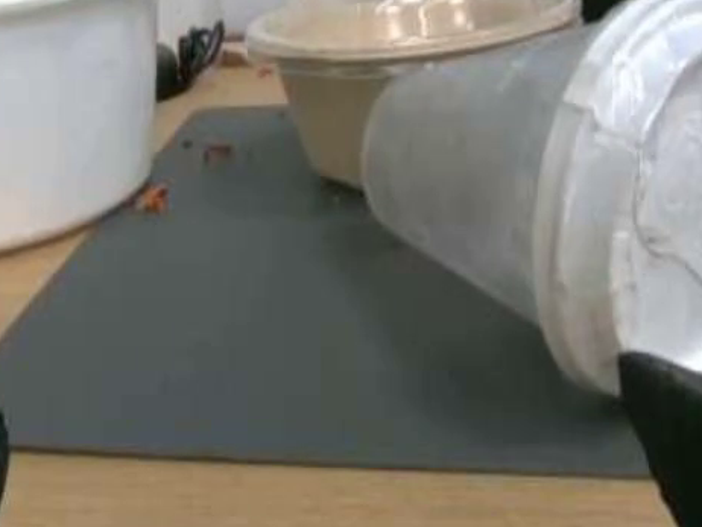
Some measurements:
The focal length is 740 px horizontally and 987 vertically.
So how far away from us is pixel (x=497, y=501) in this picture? about 20.5cm
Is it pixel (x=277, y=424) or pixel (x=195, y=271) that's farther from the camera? pixel (x=195, y=271)
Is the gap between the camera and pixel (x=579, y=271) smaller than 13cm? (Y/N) N
